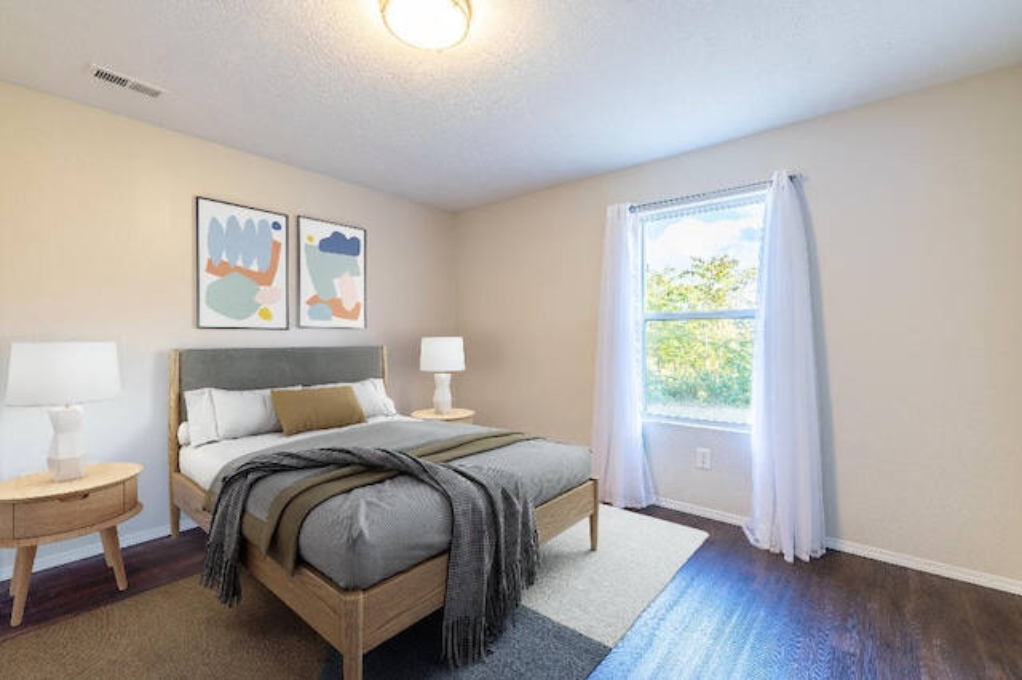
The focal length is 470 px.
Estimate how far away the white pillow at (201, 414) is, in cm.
283.4
